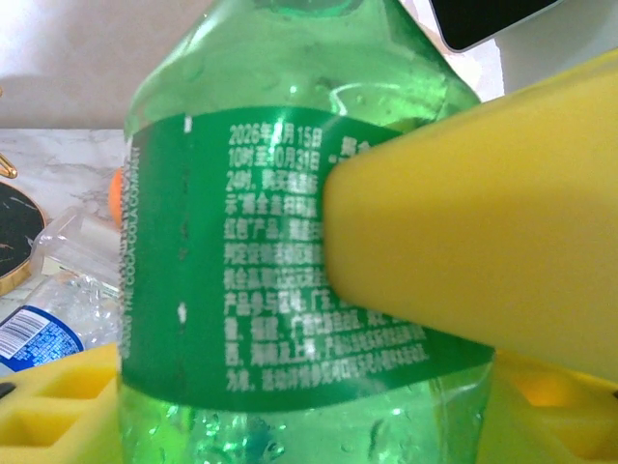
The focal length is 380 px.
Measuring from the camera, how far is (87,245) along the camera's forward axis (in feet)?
1.089

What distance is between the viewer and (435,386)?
53 millimetres

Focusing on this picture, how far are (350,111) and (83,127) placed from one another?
0.588 m

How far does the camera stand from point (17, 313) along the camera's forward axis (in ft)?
0.871

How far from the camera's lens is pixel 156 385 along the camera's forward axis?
0.051 metres

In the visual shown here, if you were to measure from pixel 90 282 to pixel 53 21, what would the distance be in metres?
0.314

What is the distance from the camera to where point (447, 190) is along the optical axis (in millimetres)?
37

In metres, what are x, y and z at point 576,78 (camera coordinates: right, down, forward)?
(0.024, -0.014, 0.034)

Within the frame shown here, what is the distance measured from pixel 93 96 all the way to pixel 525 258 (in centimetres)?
59.4

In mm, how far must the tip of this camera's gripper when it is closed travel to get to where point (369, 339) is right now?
48

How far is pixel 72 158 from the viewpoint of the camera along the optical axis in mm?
470

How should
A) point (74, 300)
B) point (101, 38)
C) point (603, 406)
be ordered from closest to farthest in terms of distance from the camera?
point (603, 406)
point (74, 300)
point (101, 38)

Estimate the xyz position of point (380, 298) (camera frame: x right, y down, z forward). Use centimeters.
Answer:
(0.9, 0.8, 4.6)

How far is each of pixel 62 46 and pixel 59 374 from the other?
1.670ft

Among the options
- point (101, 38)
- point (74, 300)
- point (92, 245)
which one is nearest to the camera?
point (74, 300)

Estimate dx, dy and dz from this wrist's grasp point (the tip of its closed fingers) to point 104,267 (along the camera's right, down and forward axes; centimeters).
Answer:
(-17.8, 0.3, 23.3)

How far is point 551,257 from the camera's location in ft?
0.110

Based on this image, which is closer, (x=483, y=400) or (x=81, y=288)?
(x=483, y=400)

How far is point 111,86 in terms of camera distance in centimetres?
51.3

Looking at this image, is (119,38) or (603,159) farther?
(119,38)

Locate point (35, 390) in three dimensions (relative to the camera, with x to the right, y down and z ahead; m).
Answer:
(-0.046, 0.027, 0.063)

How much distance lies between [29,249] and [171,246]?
369 mm

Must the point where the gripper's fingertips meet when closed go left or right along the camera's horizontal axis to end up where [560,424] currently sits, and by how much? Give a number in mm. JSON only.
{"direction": "right", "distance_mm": 39}

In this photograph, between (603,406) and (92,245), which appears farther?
(92,245)

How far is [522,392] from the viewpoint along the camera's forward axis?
2.84 inches

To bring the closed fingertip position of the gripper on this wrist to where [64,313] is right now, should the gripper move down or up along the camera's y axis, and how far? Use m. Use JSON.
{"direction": "down", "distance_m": 0.032}
